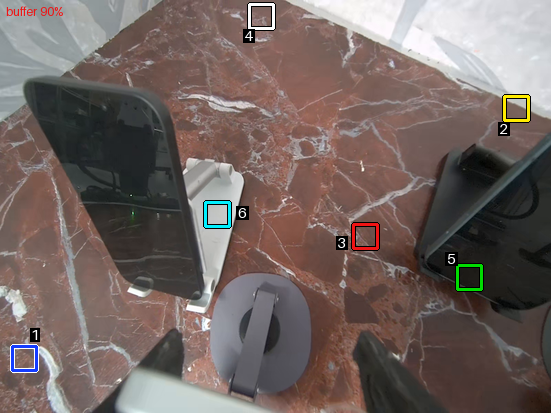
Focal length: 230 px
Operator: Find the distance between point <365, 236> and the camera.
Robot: 21.7 centimeters
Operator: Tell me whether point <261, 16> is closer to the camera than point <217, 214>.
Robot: nope
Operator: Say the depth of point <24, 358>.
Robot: 19.2 centimeters
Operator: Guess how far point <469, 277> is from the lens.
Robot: 17.3 centimeters
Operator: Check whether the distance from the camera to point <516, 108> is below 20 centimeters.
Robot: nope
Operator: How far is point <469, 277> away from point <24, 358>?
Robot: 36.6 centimeters
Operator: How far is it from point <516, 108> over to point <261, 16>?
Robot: 32.9 centimeters
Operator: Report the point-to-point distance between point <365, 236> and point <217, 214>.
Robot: 13.9 centimeters
